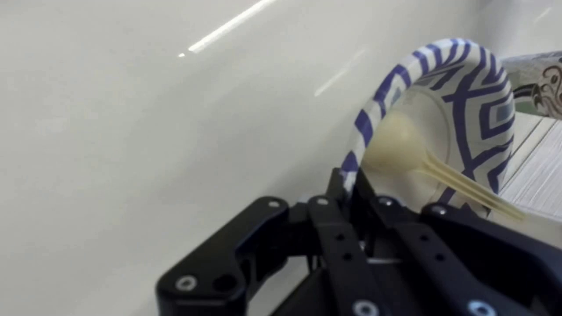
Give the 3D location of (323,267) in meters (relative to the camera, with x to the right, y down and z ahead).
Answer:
(0.012, 0.031, 0.093)

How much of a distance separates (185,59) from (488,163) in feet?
0.647

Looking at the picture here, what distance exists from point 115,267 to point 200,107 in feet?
0.376

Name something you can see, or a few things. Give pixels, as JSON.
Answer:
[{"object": "pale spoon", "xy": [461, 177]}]

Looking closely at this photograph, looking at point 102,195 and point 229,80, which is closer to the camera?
point 102,195

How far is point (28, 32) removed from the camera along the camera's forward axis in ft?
0.514

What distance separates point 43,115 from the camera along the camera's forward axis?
0.167 m

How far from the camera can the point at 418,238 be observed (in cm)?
9.7

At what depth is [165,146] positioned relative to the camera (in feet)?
0.665

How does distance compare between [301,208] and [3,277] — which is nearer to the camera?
[301,208]

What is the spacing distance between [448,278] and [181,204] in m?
0.176

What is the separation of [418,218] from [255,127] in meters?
0.139

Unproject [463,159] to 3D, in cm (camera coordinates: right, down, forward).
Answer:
(11.4, 0.0, 20.3)

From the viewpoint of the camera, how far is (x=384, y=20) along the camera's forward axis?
0.908 feet

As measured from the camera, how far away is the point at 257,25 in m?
0.217

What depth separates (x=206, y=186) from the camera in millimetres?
224

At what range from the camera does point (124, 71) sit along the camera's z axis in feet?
0.595

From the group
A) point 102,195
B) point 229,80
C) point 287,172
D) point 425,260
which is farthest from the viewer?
point 287,172
